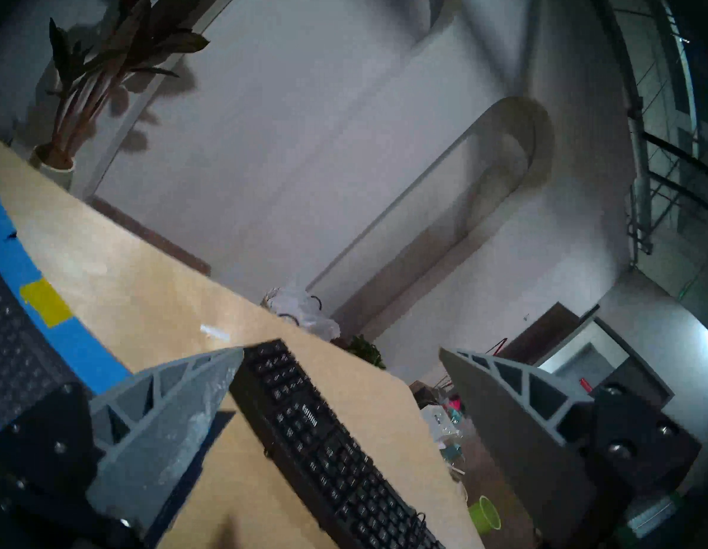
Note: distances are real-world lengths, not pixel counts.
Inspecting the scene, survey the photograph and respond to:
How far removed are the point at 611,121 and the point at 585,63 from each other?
1.946 feet

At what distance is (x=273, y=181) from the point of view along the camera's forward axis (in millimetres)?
1619

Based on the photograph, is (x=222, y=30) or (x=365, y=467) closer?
(x=365, y=467)

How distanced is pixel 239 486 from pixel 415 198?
1.92m

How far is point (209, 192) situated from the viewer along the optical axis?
155.0 cm

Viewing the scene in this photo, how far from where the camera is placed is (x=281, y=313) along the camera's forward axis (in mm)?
1376

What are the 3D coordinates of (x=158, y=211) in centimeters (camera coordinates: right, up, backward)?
(-112.0, 35.7, -152.2)

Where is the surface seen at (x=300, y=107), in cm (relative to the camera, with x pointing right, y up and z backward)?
(-28.0, 88.0, -144.6)

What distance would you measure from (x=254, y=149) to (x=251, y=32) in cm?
57.5

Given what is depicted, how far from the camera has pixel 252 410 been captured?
0.30m

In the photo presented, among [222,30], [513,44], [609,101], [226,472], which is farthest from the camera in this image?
[609,101]

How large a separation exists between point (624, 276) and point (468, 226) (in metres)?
3.17

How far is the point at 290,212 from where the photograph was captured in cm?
154.7

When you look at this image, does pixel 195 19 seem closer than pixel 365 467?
No

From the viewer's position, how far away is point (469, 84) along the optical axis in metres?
1.42

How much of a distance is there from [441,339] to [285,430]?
8.125 ft

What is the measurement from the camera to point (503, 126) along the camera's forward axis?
1816mm

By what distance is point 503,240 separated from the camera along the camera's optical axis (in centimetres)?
212.6

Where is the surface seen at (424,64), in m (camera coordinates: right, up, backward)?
(0.353, 1.035, -1.309)

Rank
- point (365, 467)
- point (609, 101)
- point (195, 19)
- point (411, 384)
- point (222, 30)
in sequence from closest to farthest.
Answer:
point (365, 467) → point (195, 19) → point (222, 30) → point (609, 101) → point (411, 384)

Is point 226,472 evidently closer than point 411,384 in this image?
Yes

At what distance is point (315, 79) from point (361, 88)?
251mm

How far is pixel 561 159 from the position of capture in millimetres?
1863
